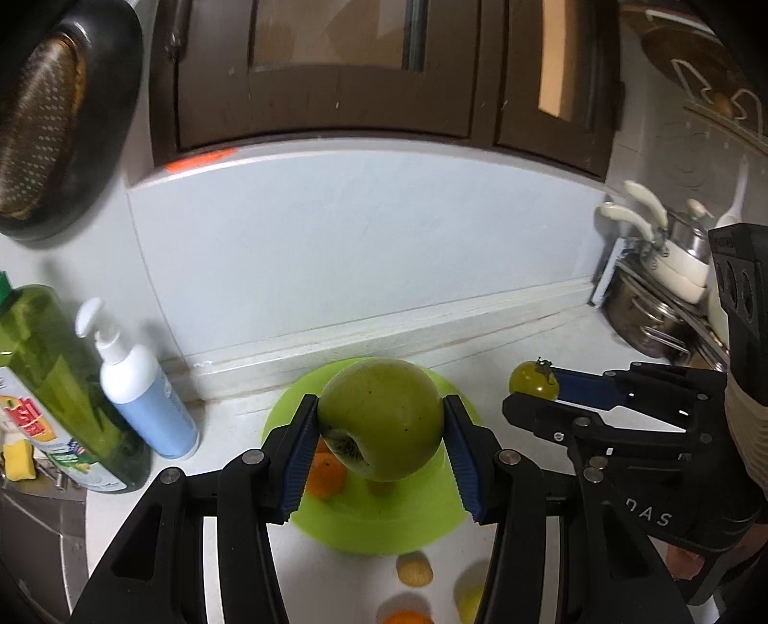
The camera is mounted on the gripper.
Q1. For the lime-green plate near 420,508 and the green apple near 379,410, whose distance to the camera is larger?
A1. the lime-green plate

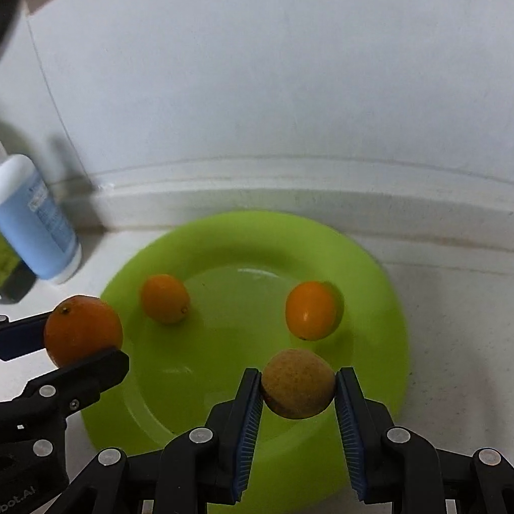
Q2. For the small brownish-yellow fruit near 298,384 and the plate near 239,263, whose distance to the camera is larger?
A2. the plate

